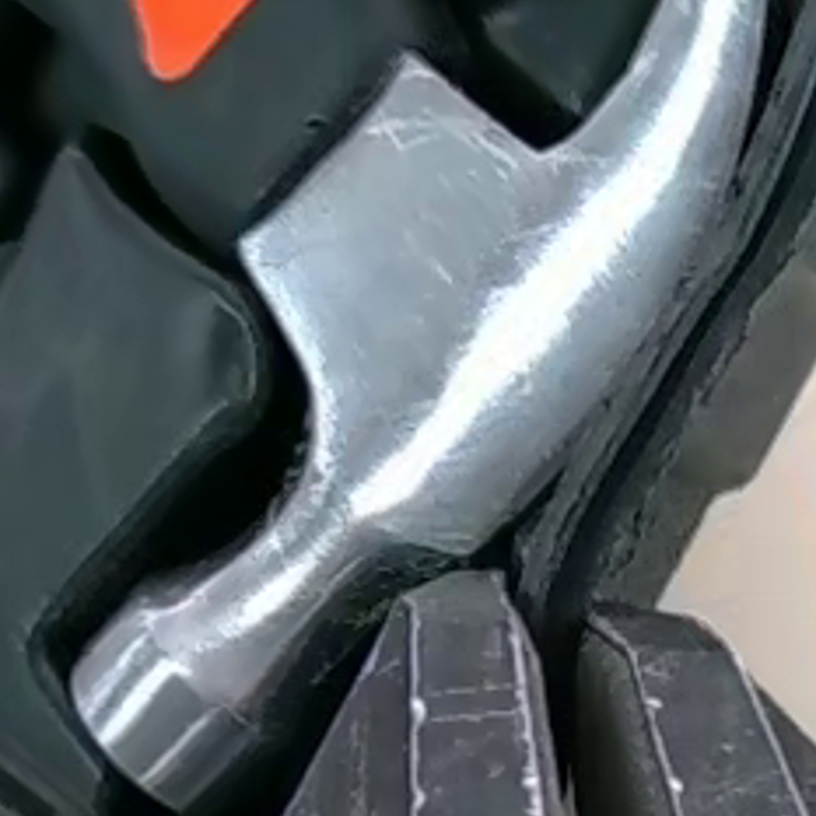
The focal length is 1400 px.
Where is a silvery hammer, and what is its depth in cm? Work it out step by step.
Pixel: (460, 386)
Endpoints: (329, 154), (610, 407)
Span in pixels = √((610 - 329)² + (407 - 154)²) = 378 px
Real span ≈ 2.8 cm
Depth = focal length · real span / span in pixels = 1400 · 2.8 / 378 = 10.4 cm
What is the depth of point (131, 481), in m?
0.11
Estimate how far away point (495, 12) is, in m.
0.10
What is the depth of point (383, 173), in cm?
10.2
